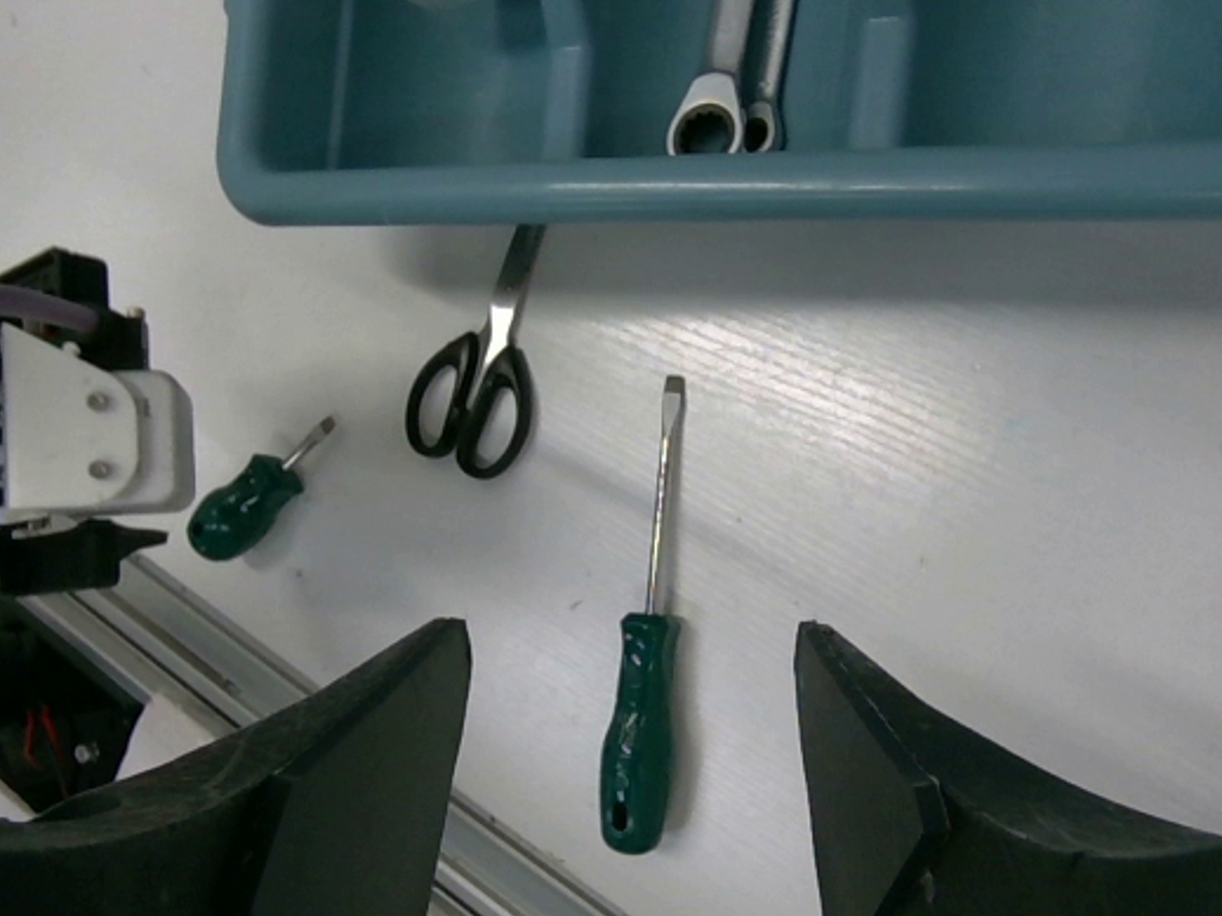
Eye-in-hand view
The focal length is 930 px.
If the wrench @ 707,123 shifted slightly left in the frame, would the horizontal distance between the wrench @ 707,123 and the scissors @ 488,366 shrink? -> Yes.
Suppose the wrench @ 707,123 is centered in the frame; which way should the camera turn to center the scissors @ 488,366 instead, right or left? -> Left.
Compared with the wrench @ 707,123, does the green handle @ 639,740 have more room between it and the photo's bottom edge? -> No.
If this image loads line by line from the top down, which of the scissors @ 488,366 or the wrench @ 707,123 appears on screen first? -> The wrench.
